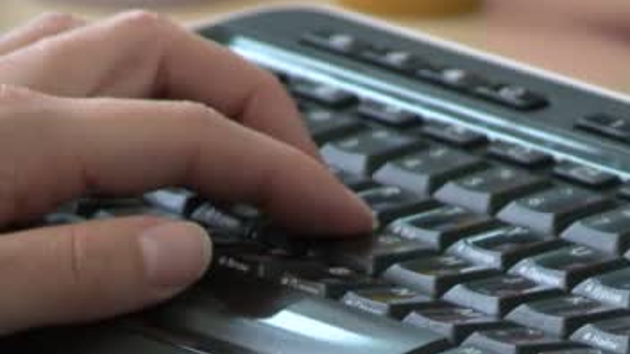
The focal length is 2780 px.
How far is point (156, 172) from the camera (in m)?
0.766
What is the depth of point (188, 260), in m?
0.721
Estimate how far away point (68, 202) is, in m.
0.772
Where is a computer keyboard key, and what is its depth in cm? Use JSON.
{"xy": [301, 333], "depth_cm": 69.2}
